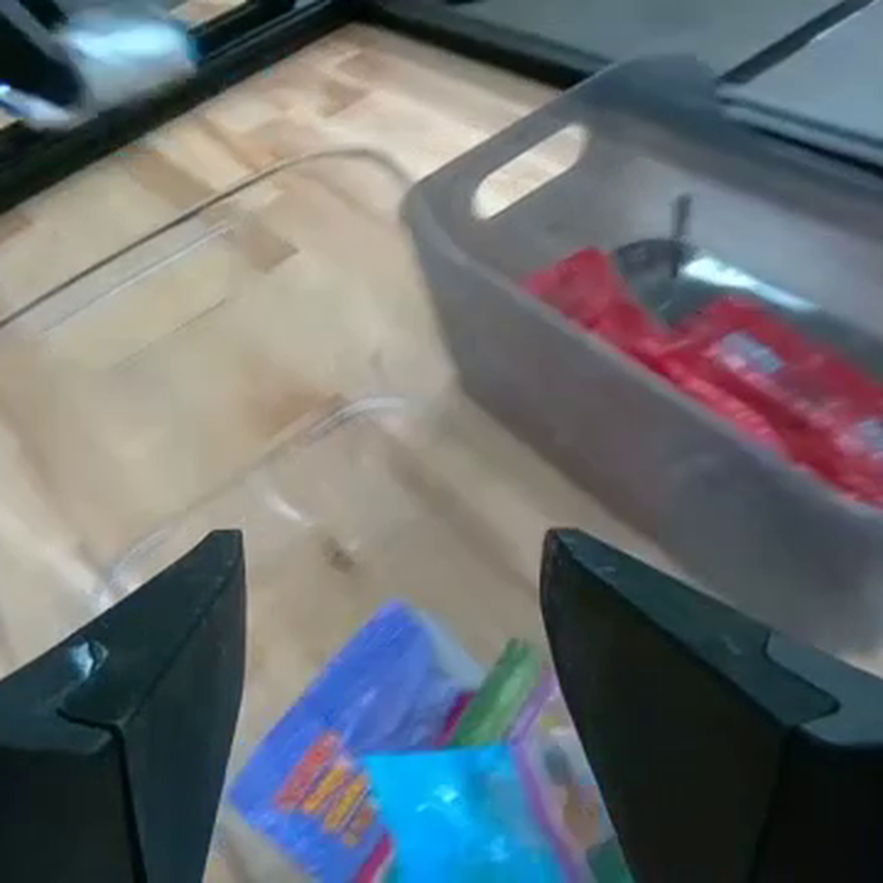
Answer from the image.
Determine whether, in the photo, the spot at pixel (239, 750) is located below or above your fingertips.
Below.
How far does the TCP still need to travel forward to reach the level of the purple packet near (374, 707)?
9.1 cm.
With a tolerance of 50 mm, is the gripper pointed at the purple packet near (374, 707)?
No.
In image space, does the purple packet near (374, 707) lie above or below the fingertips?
Below.
